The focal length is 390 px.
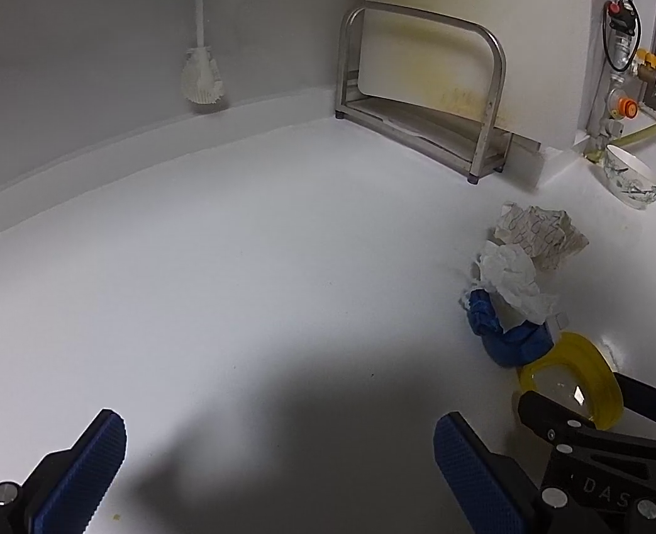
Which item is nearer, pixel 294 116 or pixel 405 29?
pixel 405 29

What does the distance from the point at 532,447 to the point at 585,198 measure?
400 mm

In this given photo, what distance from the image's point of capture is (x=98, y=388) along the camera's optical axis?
0.174 meters

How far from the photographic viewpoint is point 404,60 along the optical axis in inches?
15.74

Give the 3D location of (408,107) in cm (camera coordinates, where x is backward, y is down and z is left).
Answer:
(-47.1, -21.0, -11.0)

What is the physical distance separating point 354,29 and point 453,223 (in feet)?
0.943

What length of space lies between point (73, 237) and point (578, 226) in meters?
0.504

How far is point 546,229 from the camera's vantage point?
0.884 ft

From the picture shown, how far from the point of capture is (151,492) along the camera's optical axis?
5.44 inches

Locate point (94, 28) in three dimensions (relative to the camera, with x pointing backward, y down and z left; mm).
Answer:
(-250, -223, 198)

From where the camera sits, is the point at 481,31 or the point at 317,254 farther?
the point at 481,31

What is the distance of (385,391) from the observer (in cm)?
19.6

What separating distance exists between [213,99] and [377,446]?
359 millimetres

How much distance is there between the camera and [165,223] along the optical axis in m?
0.292

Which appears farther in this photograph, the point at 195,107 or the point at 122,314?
the point at 195,107

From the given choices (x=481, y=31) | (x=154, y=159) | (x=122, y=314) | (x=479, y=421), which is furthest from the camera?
(x=154, y=159)

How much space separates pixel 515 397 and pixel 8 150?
44.1 cm

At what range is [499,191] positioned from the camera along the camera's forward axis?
1.286 feet

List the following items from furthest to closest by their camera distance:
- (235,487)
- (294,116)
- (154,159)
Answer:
1. (294,116)
2. (154,159)
3. (235,487)

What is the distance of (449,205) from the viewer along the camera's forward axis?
353 millimetres

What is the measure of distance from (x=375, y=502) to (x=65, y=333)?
20.5cm

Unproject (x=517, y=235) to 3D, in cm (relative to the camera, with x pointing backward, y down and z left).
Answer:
(-27.9, -2.7, -15.0)

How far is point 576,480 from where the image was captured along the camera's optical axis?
0.107m
